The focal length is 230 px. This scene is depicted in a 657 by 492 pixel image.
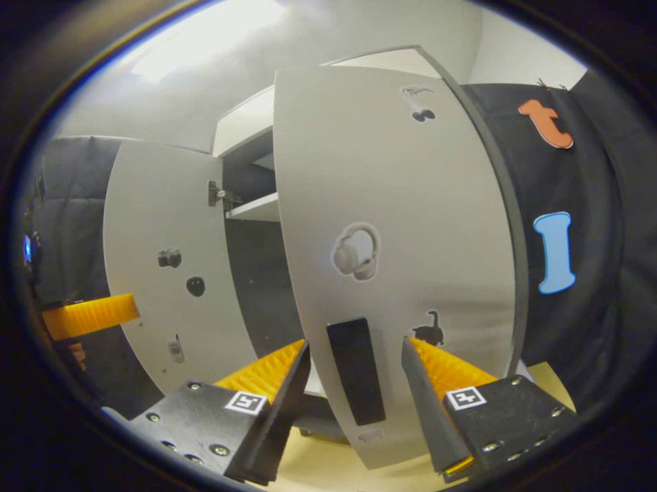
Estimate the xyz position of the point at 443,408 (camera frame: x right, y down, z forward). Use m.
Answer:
(0.048, 0.082, 0.061)

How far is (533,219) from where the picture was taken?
1.495 feet

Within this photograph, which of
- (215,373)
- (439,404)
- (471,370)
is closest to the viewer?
(439,404)

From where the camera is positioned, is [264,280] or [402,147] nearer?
[402,147]

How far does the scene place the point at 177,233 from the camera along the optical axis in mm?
332

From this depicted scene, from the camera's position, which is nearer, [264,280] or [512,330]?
[512,330]

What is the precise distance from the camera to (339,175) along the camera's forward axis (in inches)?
7.87

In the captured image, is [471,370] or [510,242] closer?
[471,370]

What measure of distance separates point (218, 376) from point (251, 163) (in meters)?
0.579

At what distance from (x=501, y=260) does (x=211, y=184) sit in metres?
0.533

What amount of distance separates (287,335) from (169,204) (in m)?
0.484

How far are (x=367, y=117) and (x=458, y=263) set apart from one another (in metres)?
0.208

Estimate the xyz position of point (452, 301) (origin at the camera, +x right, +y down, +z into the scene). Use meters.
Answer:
(0.130, 0.066, 0.198)

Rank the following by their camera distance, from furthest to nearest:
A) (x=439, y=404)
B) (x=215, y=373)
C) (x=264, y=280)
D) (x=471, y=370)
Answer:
(x=264, y=280) > (x=215, y=373) > (x=471, y=370) > (x=439, y=404)

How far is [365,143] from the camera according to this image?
0.202 meters

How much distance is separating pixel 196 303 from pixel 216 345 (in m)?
0.101

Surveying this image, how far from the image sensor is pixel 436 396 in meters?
0.072

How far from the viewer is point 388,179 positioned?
202mm

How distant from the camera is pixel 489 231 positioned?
19.9 centimetres

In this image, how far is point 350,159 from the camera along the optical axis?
20.1cm

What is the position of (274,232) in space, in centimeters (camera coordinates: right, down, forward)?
(-15.6, -4.4, 62.3)

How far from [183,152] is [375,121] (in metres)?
0.388

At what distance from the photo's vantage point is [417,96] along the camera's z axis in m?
0.206
